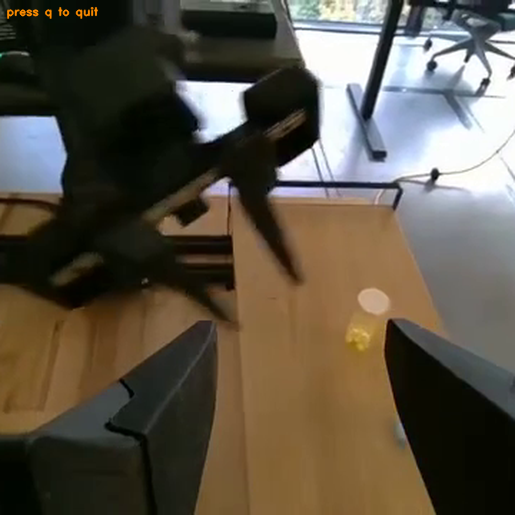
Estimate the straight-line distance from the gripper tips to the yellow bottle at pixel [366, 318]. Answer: About 34.5 centimetres
